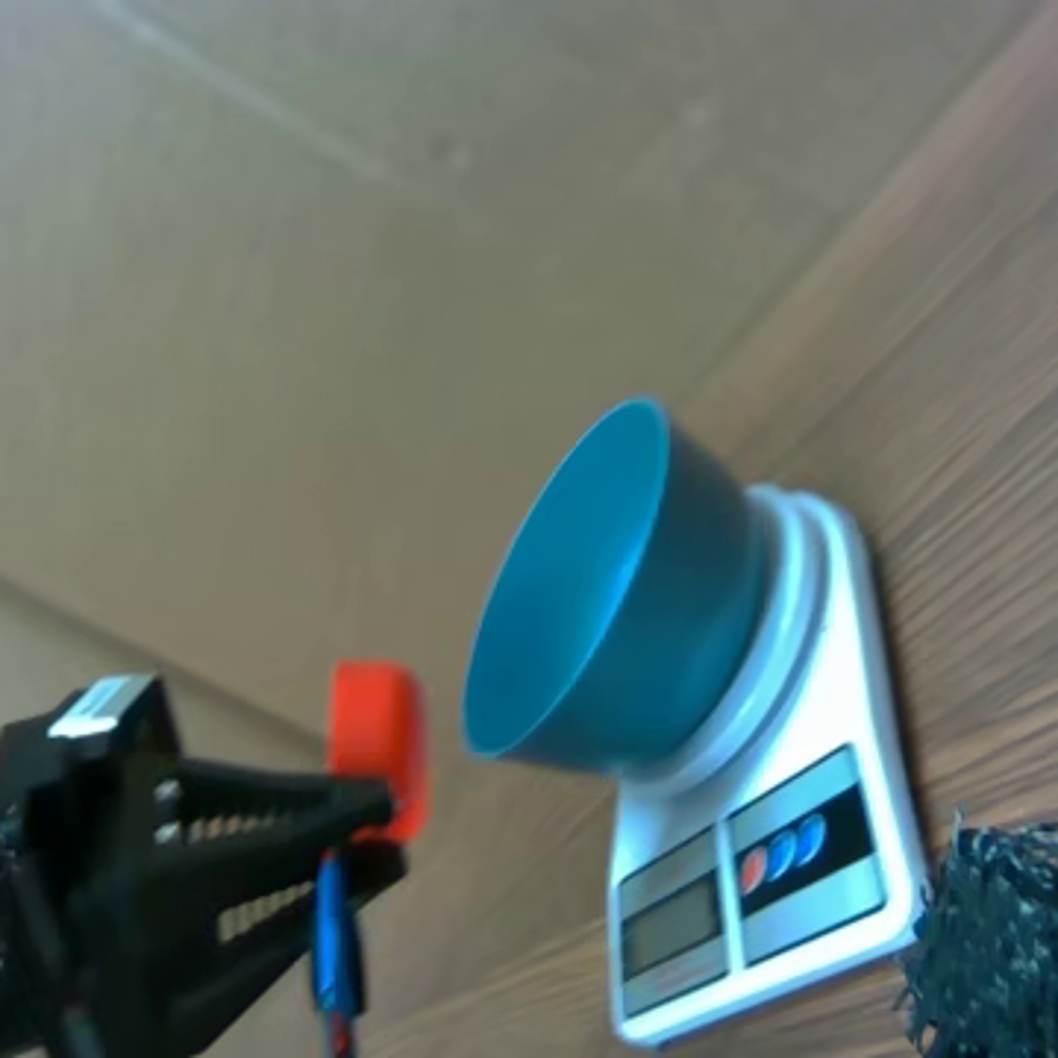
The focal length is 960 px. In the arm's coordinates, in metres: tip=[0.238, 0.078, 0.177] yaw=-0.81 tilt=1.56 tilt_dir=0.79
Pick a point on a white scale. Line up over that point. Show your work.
White scale: at (765, 880)
Spot straight below the gripper: right of the picture
Gap right in the picture ≈ -0.108 m
Gap up in the picture ≈ 0.169 m
Picture right, in the arm's axes = (cos(yaw), sin(yaw)) = (cos(-0.81), sin(-0.81)) = (0.689, -0.724)
Picture up, in the arm's axes = (-sin(yaw), cos(yaw)) = (0.724, 0.689)
Move = gap right × picture right + gap up × picture up = -0.108 × (0.689, -0.724) + 0.169 × (0.724, 0.689) = (0.048, 0.195) m
Target = tip + move = (0.238, 0.078) + (0.048, 0.195) = (0.286, 0.273) m
Length of the move = √(0.048² + 0.195²) = 0.201 m
Lined up before the move (within 0.02 m)? 0.201 ≥ 0.02, so no
